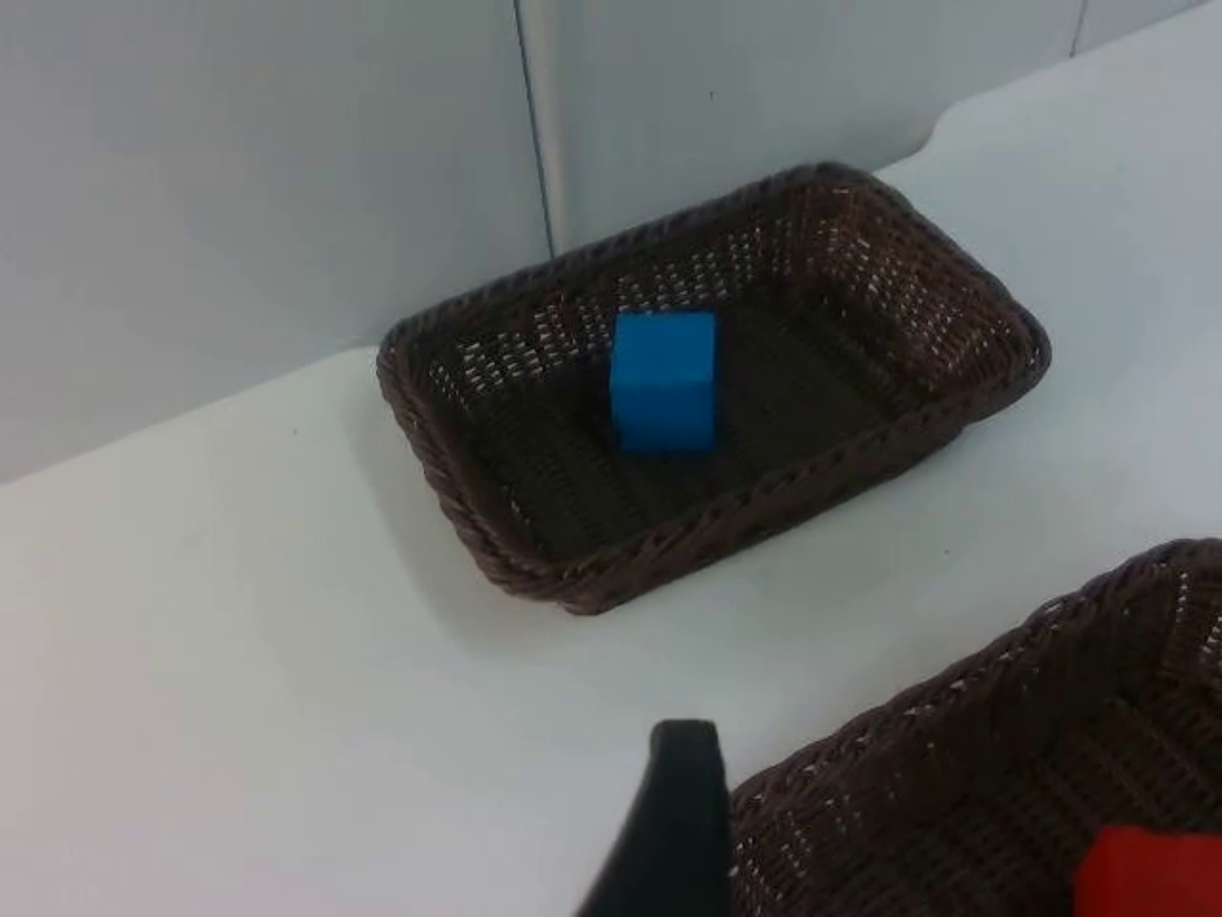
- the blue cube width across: 49 millimetres
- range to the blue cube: 563 millimetres
